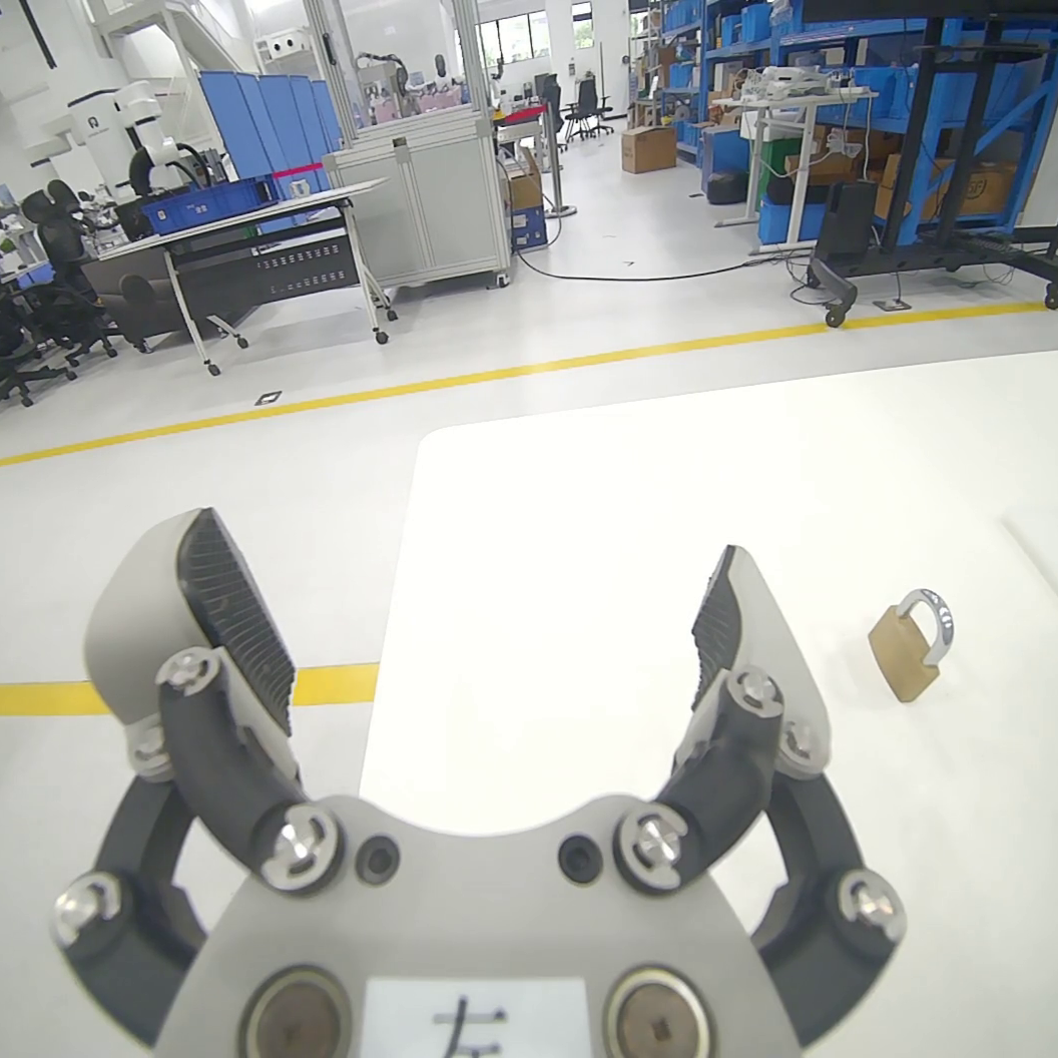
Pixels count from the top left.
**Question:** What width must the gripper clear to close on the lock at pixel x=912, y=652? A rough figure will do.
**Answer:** 4 centimetres.

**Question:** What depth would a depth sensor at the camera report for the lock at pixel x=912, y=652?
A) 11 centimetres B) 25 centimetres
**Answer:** B

